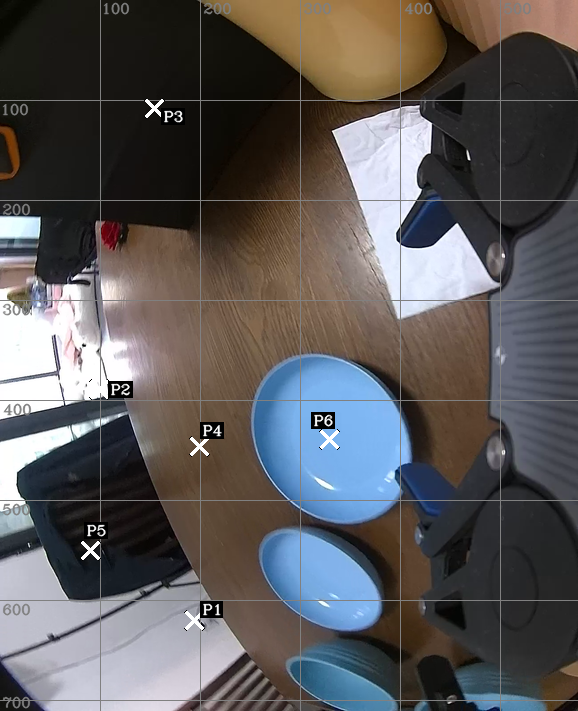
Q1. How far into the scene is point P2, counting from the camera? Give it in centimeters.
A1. 230.0 centimeters

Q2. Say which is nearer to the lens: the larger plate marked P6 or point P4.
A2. the larger plate marked P6

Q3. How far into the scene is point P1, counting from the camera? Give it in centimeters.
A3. 115.2 centimeters

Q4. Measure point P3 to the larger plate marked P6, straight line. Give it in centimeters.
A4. 33.6 centimeters

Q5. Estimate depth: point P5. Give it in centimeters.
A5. 73.7 centimeters

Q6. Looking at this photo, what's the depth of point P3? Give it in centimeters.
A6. 20.1 centimeters

